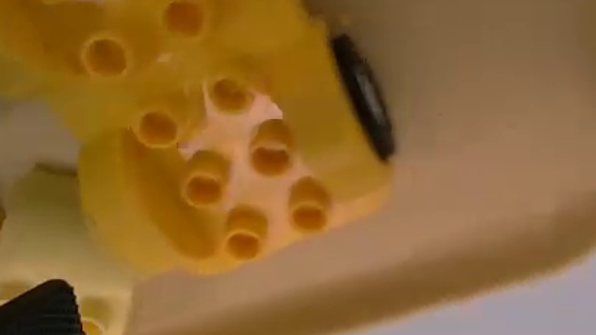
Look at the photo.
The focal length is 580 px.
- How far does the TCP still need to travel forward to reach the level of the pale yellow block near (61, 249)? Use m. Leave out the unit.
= 0.035
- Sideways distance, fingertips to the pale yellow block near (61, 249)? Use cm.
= 6.9 to the left
